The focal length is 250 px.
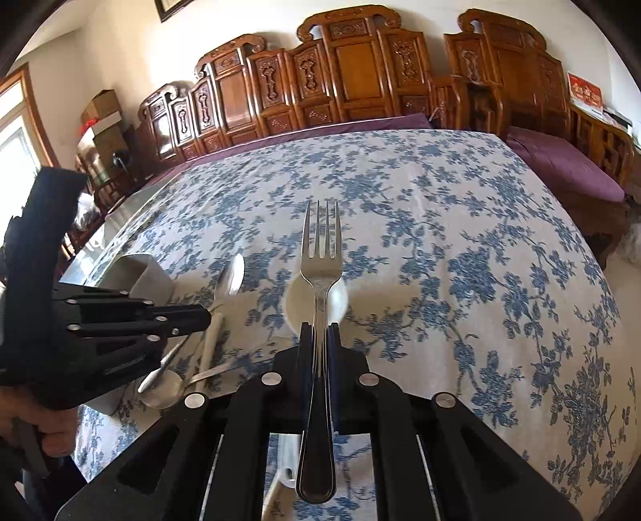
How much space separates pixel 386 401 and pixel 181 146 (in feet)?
6.224

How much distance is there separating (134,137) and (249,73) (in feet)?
4.172

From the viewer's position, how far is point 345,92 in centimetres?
97.1

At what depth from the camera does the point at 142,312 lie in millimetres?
141

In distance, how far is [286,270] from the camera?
25.9cm

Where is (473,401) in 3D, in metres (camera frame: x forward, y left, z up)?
(0.128, -0.106, -0.090)

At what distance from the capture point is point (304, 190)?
0.374m

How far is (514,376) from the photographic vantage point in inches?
4.98

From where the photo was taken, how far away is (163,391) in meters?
0.185

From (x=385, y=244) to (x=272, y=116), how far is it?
124.7cm

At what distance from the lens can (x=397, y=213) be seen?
0.283m

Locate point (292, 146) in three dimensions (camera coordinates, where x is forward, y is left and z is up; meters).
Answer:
(0.564, 0.067, 0.311)

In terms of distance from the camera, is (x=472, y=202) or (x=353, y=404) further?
(x=472, y=202)

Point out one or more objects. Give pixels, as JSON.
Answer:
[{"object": "fork", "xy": [321, 257]}]

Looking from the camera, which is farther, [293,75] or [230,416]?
[293,75]

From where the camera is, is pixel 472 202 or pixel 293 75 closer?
pixel 472 202

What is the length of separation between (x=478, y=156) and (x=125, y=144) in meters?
2.384

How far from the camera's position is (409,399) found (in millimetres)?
73
